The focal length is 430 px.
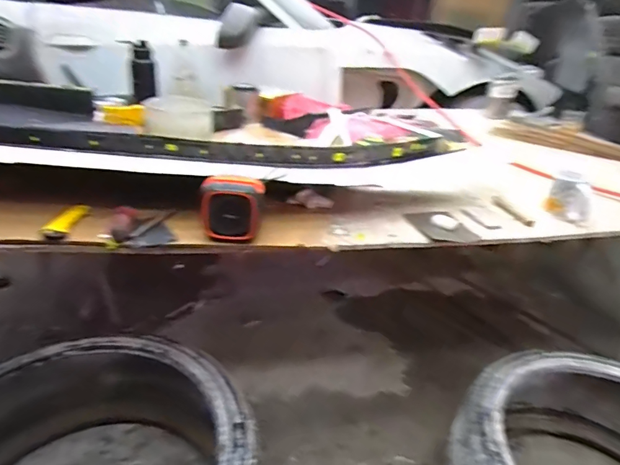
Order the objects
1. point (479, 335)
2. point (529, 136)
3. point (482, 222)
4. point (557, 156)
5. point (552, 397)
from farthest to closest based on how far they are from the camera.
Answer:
point (479, 335), point (529, 136), point (557, 156), point (552, 397), point (482, 222)

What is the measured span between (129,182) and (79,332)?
42.3cm

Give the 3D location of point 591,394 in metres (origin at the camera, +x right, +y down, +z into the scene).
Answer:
(0.688, 0.394, 1.042)

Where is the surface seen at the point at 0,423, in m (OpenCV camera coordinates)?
(-0.650, 0.401, 0.895)

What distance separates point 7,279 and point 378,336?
1269 mm

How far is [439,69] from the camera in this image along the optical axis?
2022mm

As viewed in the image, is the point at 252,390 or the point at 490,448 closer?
the point at 490,448

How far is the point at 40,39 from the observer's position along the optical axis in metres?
1.466

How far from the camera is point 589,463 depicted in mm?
1016

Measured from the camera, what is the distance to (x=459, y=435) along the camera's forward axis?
876 mm

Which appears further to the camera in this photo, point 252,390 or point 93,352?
point 252,390

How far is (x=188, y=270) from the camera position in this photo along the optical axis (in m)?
1.541

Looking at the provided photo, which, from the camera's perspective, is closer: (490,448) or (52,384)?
(490,448)

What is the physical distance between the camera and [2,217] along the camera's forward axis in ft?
2.615

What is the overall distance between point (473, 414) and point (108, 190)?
884 millimetres

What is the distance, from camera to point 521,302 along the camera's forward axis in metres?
1.640

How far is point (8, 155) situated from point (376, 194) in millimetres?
748

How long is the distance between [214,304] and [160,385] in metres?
0.542

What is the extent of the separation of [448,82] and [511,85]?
31.1 centimetres

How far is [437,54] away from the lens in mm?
2102

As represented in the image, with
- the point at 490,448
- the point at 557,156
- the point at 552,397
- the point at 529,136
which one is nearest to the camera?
the point at 490,448

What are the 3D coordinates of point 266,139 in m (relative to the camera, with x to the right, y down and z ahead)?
(-0.137, -0.291, 1.333)

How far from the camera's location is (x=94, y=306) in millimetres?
1064
